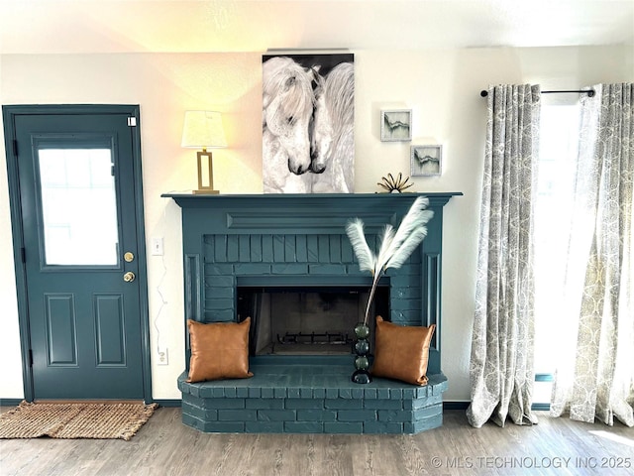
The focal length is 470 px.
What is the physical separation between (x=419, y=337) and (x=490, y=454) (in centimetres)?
73

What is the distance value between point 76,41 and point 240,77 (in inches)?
40.3

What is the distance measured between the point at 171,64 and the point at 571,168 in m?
2.64

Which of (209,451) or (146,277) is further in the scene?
(146,277)

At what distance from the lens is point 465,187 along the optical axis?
10.0 ft

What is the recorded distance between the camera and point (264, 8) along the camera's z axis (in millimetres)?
2654

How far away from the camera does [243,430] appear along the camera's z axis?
284 centimetres

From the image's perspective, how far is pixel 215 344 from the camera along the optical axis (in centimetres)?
289

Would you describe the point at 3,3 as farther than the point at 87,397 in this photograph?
No

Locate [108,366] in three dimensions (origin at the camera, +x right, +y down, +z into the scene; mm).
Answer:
(-1435, 883, 3230)

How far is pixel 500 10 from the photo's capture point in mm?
2650

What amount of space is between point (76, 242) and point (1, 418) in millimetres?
1221

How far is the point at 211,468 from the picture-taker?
97.8 inches

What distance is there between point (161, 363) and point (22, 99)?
6.44ft

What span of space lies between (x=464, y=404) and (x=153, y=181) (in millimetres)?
2560

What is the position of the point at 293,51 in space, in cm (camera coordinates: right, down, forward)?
(-15, -119, 298)

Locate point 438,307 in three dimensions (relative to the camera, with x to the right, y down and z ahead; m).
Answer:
(0.78, 0.45, 3.00)

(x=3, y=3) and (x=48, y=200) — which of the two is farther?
(x=48, y=200)

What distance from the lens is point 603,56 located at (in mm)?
2947

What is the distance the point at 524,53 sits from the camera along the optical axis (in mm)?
2961

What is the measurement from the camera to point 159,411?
10.4 feet
